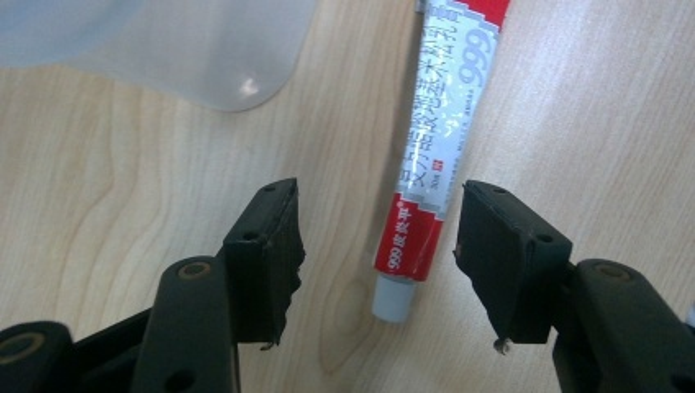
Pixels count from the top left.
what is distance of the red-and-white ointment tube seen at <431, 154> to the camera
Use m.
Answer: 0.127m
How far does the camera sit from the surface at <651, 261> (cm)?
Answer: 13.7cm
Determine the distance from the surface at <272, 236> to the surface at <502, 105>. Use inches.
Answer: 4.2in
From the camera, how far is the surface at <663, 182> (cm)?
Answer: 13.4cm
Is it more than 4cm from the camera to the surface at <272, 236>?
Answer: Yes
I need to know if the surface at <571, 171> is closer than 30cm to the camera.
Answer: Yes
